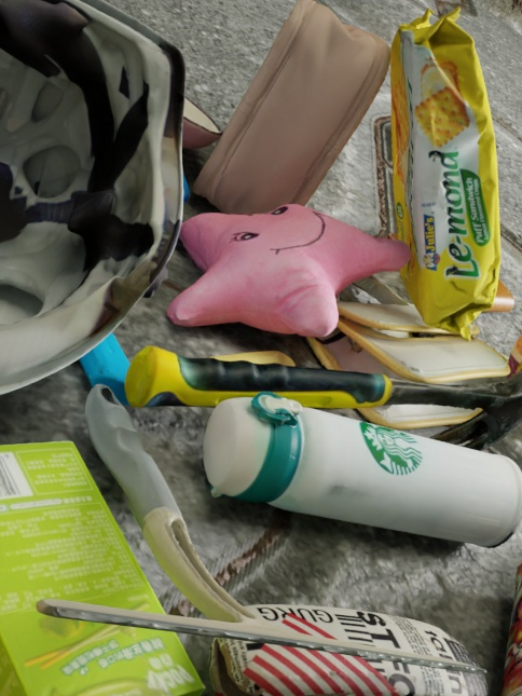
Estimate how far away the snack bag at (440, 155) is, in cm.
80.4
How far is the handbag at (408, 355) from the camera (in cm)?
82.6
